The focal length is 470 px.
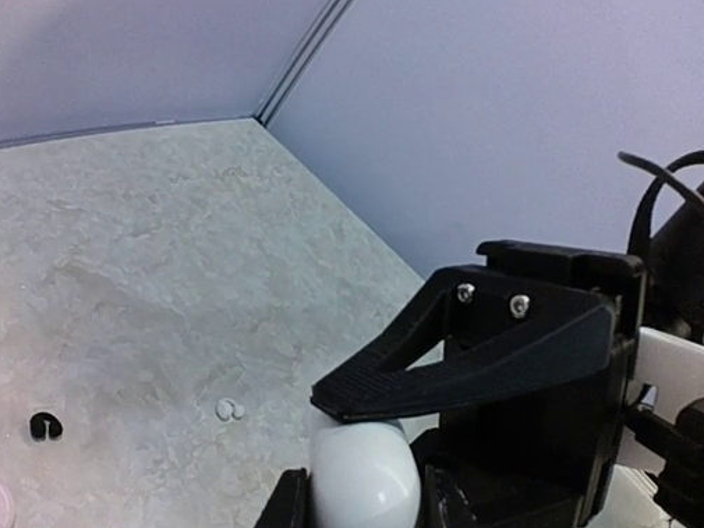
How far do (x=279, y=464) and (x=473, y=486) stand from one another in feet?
1.089

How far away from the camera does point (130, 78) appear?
59.0cm

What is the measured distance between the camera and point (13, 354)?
32.9 cm

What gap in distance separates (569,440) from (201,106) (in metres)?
0.810

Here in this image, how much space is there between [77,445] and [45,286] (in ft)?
0.533

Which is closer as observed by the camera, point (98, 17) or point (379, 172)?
point (98, 17)

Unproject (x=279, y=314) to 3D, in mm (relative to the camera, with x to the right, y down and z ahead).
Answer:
(-89, 62, 578)

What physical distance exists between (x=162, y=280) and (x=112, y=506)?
0.258m

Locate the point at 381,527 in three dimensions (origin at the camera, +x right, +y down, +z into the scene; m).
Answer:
(0.005, 0.050, 0.080)

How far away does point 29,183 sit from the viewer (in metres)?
0.457

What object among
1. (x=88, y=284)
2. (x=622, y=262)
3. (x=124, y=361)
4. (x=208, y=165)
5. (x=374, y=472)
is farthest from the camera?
(x=208, y=165)

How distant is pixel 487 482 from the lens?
14.1 centimetres

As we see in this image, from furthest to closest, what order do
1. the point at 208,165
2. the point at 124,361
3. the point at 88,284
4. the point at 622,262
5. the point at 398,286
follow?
the point at 398,286 > the point at 208,165 > the point at 88,284 > the point at 124,361 > the point at 622,262

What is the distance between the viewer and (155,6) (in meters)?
0.523

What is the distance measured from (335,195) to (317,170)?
11.3 cm

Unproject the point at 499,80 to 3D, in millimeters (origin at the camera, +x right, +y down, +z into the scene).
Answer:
(262, -326, 772)

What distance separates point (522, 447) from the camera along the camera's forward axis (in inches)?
5.83

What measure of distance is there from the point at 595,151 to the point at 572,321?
2.464 ft

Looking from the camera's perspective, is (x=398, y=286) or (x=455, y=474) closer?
(x=455, y=474)

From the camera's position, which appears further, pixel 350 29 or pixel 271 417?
pixel 350 29

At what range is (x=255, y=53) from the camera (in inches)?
31.03

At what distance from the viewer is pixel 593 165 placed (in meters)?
0.742

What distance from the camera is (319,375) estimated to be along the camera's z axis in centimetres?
54.7
